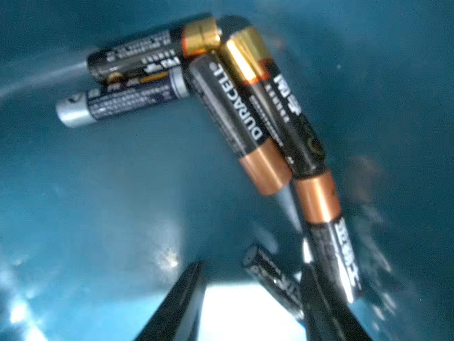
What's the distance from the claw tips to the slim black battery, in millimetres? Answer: approx 5 mm
